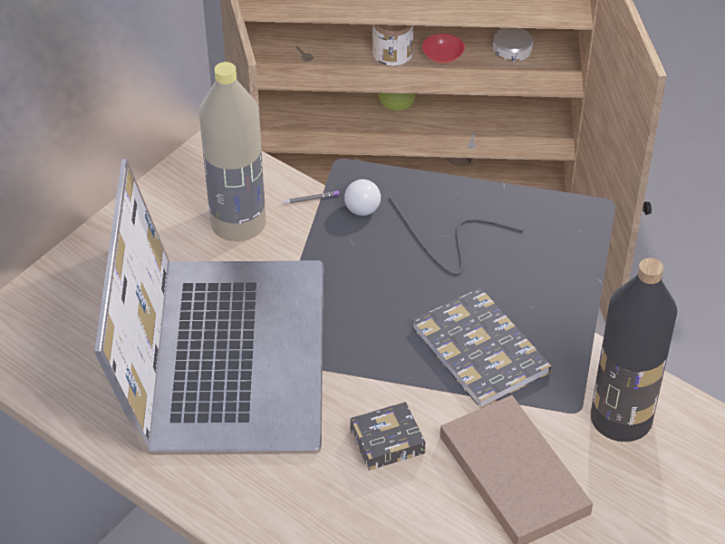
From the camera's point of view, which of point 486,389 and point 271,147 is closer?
point 486,389

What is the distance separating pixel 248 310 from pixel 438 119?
1.31 m

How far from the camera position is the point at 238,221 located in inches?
93.94

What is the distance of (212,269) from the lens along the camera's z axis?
236.1 cm

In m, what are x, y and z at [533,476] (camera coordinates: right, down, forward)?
(0.229, 0.275, 2.083)

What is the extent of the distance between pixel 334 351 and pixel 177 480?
312 millimetres

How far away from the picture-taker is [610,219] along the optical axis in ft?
8.03

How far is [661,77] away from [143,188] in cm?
94.9

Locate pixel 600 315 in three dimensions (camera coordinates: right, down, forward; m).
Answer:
(0.514, 0.095, 3.351)

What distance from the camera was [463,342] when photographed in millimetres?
2255

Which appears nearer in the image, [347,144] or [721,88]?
[347,144]

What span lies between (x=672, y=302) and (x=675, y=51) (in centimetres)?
208.6

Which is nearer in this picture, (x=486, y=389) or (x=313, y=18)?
(x=486, y=389)

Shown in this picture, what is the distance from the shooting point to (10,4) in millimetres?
2080

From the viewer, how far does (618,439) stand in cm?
215.2

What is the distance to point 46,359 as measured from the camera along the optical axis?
2.26m

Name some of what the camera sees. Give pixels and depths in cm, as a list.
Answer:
- book [480, 347]: 224.8 cm
- laptop [209, 344]: 226.0 cm

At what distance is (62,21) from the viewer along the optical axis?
2.18 m
